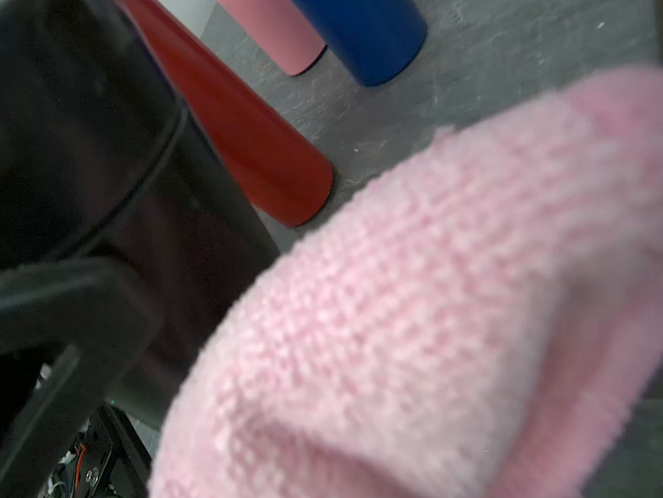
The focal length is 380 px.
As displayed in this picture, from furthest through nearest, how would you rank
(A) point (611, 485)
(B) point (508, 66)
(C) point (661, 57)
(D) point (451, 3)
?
(D) point (451, 3) → (B) point (508, 66) → (C) point (661, 57) → (A) point (611, 485)

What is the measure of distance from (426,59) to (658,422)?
0.240 m

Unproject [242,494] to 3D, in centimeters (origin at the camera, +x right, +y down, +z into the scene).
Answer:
(-1.1, 2.9, 4.7)

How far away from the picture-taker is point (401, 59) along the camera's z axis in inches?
12.02

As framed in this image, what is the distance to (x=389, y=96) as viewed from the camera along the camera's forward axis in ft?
1.018

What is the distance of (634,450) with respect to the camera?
0.535 feet

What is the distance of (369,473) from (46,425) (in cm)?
5.4

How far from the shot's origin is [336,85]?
1.177 feet

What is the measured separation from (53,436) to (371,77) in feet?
1.022

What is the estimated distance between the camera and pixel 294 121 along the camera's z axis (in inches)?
15.00

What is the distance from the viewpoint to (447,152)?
5.5 centimetres

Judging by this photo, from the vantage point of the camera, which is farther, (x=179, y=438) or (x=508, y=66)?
(x=508, y=66)

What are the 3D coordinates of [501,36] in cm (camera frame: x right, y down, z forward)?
(10.5, -12.8, 26.9)

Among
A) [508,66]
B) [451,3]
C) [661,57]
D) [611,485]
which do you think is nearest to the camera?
[611,485]

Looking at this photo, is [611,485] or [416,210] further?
[611,485]

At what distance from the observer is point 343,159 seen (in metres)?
0.316

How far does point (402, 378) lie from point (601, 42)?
0.251 meters

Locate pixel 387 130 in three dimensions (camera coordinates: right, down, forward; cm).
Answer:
(3.9, -8.3, 29.9)

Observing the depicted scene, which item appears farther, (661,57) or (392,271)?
(661,57)

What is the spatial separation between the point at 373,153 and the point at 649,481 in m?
0.216

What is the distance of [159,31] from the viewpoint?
0.196m

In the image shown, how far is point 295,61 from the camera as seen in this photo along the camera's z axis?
39.0cm
